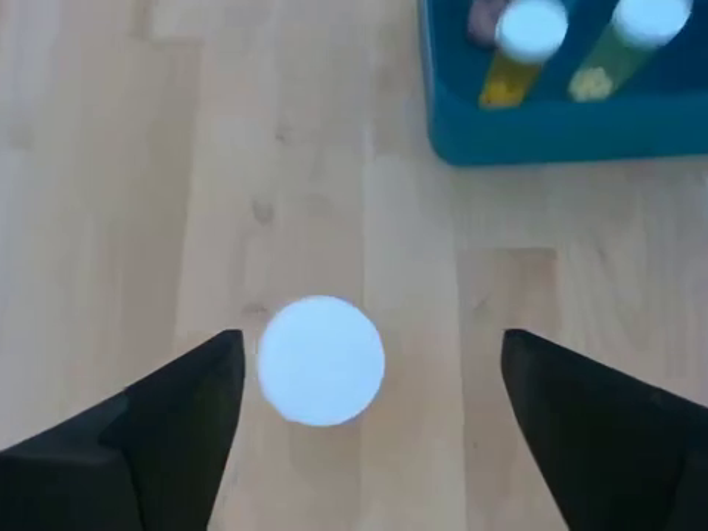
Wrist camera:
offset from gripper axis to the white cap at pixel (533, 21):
0.071 m to the right, 0.085 m up
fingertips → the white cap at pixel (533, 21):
0.162 m
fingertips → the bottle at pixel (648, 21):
0.185 m
